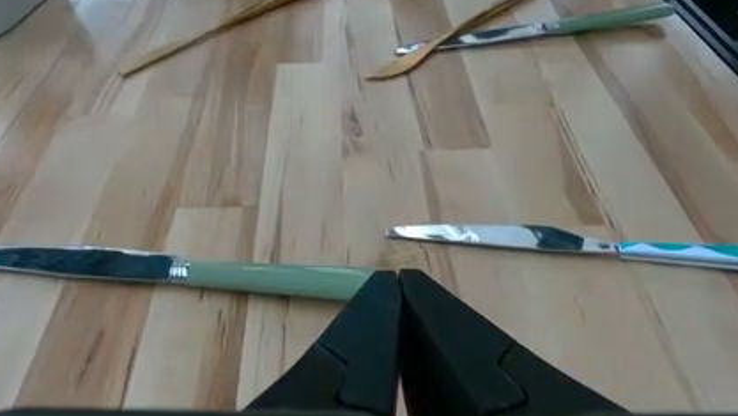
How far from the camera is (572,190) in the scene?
0.310 metres

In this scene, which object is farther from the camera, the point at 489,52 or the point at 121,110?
the point at 489,52

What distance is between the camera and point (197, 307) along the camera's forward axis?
0.255 metres

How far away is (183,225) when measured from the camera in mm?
290

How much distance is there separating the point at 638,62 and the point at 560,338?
0.817ft

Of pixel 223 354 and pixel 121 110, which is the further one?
pixel 121 110

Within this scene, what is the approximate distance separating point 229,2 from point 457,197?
0.289 metres

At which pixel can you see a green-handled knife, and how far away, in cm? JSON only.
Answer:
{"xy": [163, 273], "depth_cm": 26.3}

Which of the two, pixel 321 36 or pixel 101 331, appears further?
pixel 321 36

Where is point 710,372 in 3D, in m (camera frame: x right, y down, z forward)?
(0.136, 0.066, 0.233)

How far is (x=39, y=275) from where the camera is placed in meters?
0.266

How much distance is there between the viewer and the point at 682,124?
13.82 inches

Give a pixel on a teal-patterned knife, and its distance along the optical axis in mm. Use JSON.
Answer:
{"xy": [650, 252], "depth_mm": 274}

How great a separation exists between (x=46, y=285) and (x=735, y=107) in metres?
0.407

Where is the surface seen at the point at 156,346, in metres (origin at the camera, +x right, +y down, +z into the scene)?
(-0.090, 0.058, 0.239)

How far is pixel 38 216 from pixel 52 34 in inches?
8.46

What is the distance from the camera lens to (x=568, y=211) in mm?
298

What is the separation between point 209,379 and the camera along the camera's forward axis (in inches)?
9.02

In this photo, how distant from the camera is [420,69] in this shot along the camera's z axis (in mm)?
398
